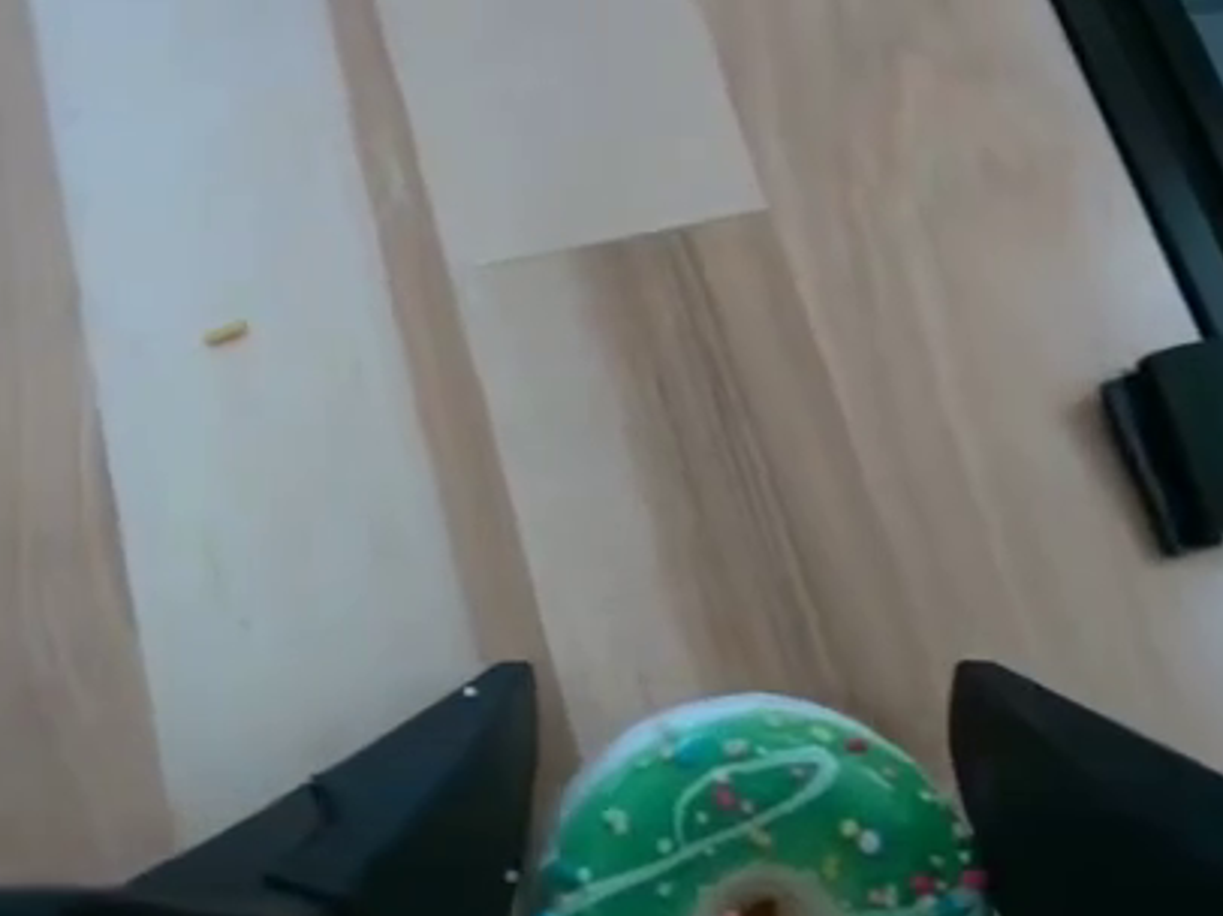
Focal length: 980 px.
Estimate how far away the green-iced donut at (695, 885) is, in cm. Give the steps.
Physical span ≈ 4.4 cm
Edges: (531, 885), (983, 885)
Apparent span = 983 - 531 = 452 px
Distance from the camera = focal length · physical span / apparent span = 980 · 4.4 / 452 = 9.5 cm
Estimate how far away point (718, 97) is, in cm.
10.8
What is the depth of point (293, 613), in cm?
9.3
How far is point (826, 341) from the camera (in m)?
0.105
